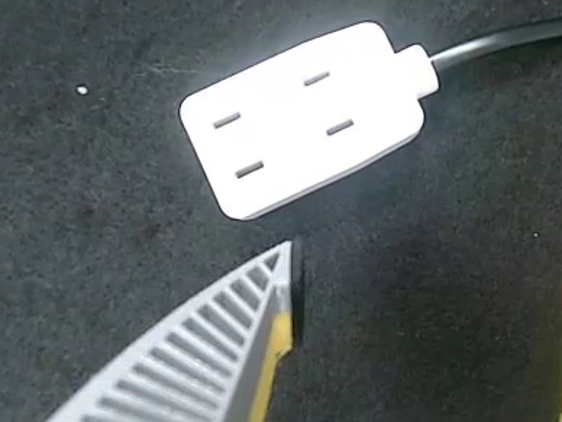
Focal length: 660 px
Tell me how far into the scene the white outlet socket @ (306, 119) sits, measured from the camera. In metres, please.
Depth: 0.142 m.
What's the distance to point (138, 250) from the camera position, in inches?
6.5 in.
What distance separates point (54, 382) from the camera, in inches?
Close to 6.5 in.
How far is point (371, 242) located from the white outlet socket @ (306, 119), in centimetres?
About 3.7 cm.
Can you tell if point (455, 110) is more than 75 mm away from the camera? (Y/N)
Y
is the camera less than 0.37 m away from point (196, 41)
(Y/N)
Y
